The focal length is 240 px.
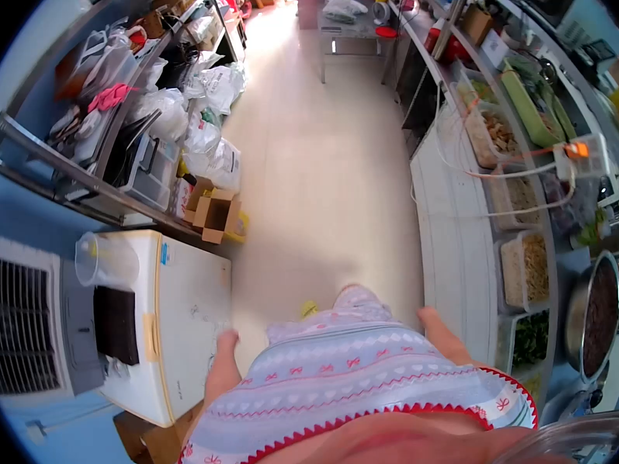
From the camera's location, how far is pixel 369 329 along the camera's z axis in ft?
1.065

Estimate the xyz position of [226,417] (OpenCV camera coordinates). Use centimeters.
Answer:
(-9.9, 21.4, 20.3)

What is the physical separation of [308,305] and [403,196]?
3.062ft

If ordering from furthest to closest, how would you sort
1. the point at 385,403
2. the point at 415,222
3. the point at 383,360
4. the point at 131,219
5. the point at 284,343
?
the point at 415,222
the point at 131,219
the point at 284,343
the point at 383,360
the point at 385,403

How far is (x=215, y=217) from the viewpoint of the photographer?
3.997 feet

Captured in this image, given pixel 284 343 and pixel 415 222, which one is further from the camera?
pixel 415 222

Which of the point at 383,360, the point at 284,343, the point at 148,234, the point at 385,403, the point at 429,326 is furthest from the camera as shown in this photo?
the point at 148,234

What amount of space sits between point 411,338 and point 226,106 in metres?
1.380

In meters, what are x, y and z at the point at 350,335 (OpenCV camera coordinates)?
(0.058, 0.148, 0.313)

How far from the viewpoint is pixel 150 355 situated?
617 mm

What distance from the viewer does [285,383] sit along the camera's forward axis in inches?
9.57

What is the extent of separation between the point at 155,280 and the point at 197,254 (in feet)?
1.077

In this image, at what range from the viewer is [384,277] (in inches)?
55.21

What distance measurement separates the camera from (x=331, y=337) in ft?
1.048

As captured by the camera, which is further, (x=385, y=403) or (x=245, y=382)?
(x=245, y=382)

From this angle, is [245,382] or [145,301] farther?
[145,301]

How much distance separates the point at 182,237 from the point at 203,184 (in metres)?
0.322

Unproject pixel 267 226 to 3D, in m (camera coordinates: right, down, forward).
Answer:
(-0.296, -0.040, 1.687)

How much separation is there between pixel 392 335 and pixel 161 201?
1.042m

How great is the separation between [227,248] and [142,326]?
907 millimetres

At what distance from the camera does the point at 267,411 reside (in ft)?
0.674

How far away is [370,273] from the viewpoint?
4.712ft

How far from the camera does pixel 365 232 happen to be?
153.9 centimetres
